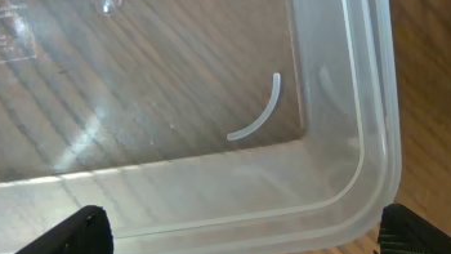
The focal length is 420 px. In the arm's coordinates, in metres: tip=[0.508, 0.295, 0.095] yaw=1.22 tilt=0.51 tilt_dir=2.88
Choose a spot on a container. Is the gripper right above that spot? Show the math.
Container: at (110, 41)
Where the gripper would land: (248, 178)
Gap right in the image ≈ -0.066 m
Gap up in the image ≈ 0.065 m
Image right, in the arm's axes = (cos(yaw), sin(yaw)) = (cos(1.22), sin(1.22)) = (0.344, 0.939)
Image up, in the arm's axes = (-sin(yaw), cos(yaw)) = (-0.939, 0.344)
Move = gap right · image right + gap up · image up = -0.066 · (0.344, 0.939) + 0.065 · (-0.939, 0.344) = (-0.084, -0.040) m
Target = tip + move = (0.508, 0.295) + (-0.084, -0.040) = (0.424, 0.255) m
Length of the move = √((-0.084)² + (-0.040)²) = 0.093 m
Lined up (within 0.02 m)? 0.093 ≥ 0.02, so no
